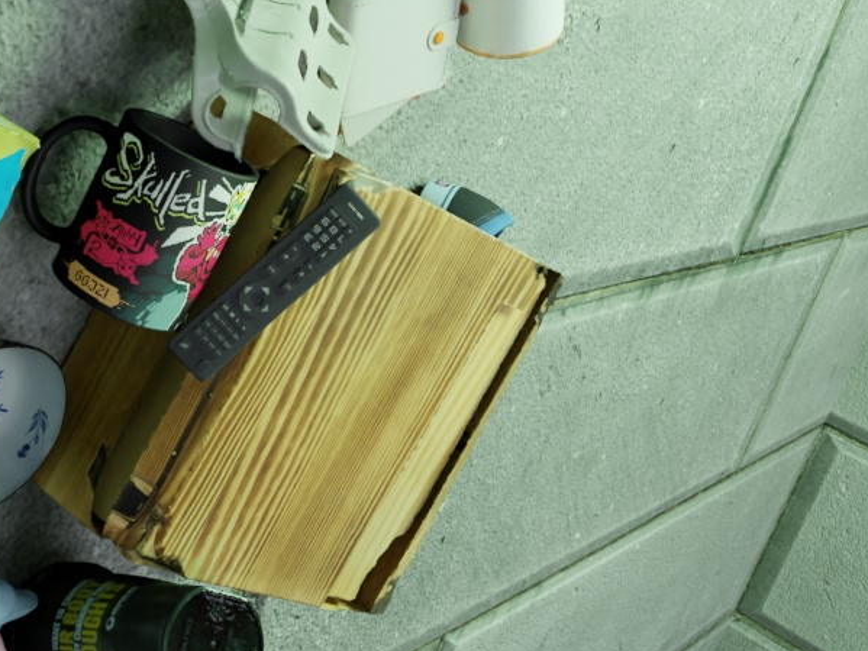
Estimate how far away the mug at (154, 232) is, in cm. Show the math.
Edge pixels: (30, 156), (217, 261)
True span parallel to the image plane ≈ 12.0 cm
Span in pixels = √((217 − 30)² + (261 − 156)²) = 214 px
Focal length ≈ 1330 px
Distance = focal length × true span ÷ span in pixels = 1330 × 12.0 ÷ 214 = 74.6 cm
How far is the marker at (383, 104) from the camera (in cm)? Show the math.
Edge pixels: (342, 137), (443, 73)
True span parallel to the image plane ≈ 8.7 cm
Span in pixels = √((443 − 342)² + (137 − 73)²) = 120 px
Distance = focal length × true span ÷ span in pixels = 1330 × 8.7 ÷ 120 = 96.4 cm
